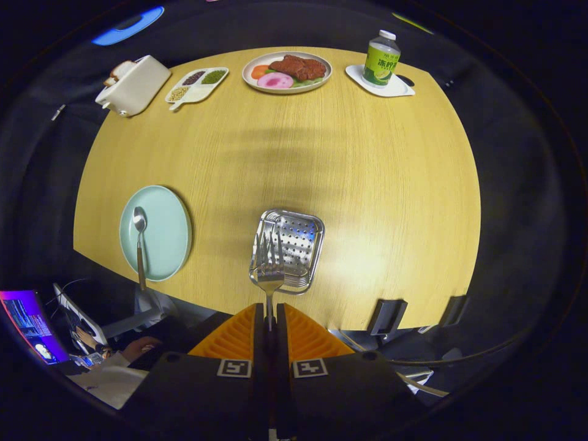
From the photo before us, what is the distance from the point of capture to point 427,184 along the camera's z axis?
30.1 cm

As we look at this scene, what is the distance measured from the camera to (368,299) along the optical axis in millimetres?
295

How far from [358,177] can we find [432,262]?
0.218 metres

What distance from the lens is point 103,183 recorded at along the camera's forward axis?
369 millimetres

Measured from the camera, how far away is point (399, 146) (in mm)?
311

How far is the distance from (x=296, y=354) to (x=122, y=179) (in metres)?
0.560

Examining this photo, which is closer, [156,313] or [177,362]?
[177,362]

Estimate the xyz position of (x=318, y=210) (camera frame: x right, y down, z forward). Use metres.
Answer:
(0.039, -0.018, 0.316)

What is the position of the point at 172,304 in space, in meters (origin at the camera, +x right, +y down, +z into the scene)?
(-0.823, 0.660, 1.083)

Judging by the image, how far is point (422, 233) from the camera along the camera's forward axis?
29.5 centimetres

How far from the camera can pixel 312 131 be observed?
0.331 metres

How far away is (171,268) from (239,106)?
41.1 centimetres

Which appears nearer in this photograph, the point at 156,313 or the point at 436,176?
the point at 436,176

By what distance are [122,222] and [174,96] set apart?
40.3 cm

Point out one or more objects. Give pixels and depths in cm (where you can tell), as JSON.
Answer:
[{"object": "white toaster", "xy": [133, 84]}, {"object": "green bottle", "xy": [382, 59]}, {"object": "metal fork", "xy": [269, 270]}, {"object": "pale green plate", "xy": [167, 233], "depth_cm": 33.6}, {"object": "table", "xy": [365, 183], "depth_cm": 31.2}, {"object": "metal spoon", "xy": [139, 244], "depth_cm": 33.1}]

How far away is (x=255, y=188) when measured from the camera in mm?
333

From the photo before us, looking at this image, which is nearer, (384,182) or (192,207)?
(384,182)

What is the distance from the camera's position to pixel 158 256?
333mm
